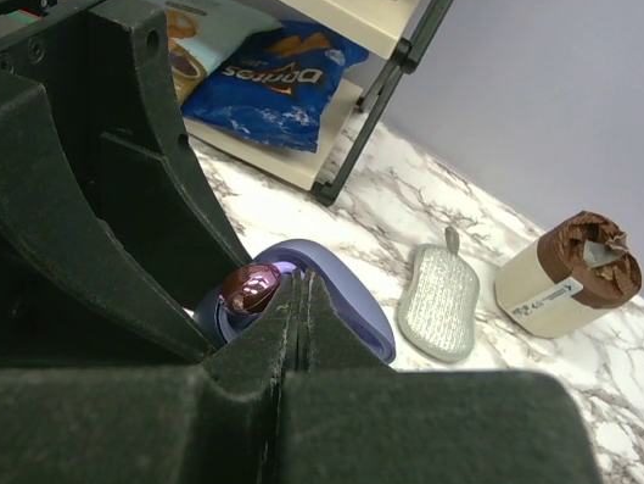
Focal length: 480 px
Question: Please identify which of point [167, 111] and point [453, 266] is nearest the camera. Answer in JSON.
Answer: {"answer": "point [167, 111]"}

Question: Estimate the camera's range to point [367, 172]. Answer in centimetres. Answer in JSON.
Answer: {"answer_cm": 66.3}

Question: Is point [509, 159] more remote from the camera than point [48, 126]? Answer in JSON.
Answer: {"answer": true}

